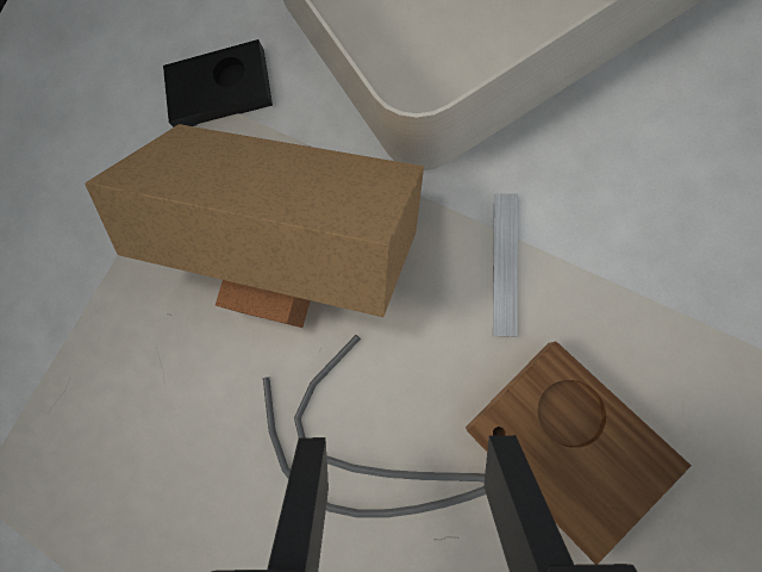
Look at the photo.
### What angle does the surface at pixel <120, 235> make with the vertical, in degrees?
38

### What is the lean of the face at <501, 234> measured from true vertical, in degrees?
90

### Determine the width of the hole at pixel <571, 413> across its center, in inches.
1.3

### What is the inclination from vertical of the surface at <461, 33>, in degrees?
90

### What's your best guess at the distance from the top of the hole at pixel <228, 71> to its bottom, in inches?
0.3

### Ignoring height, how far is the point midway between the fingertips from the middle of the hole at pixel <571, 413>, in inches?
3.1

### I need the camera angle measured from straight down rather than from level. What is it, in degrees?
13

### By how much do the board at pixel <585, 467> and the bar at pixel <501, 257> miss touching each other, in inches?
0.6

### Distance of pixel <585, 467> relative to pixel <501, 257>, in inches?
4.6

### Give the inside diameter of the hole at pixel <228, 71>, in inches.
0.9

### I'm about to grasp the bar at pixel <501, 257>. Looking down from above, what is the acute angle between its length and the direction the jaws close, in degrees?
86

